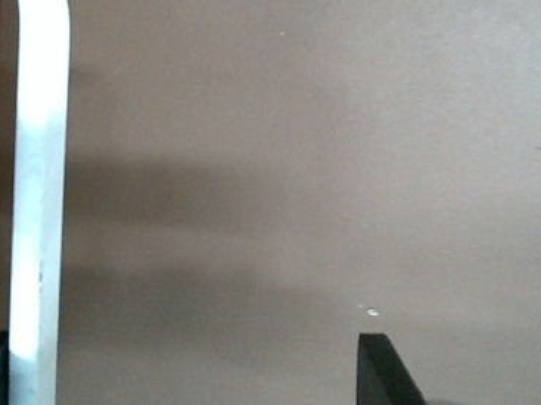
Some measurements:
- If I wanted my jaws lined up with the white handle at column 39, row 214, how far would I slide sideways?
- left: 31 millimeters
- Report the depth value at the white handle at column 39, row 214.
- about 128 millimeters
